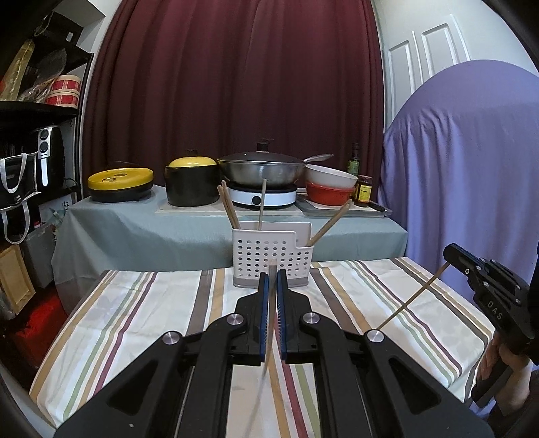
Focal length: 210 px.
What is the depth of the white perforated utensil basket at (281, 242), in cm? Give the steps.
Real span ≈ 18.2 cm
Edges: (233, 255), (312, 255)
Span in pixels = 312 - 233 = 79 px
Depth = focal length · real span / span in pixels = 210 · 18.2 / 79 = 48.4 cm
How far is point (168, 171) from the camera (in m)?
0.653
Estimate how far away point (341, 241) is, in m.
0.667
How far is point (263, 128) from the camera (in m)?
1.003
